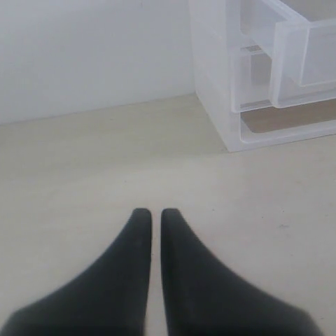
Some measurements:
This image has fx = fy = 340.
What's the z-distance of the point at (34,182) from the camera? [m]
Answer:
Somewhere near 0.492 m.
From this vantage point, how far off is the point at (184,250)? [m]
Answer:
I'd say 0.088 m.
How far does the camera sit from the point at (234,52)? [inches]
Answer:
Approximately 16.1 in.
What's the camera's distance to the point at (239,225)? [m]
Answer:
Its depth is about 0.377 m.
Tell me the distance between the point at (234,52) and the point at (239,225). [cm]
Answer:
20.2 cm or so.
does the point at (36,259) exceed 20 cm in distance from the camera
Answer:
Yes
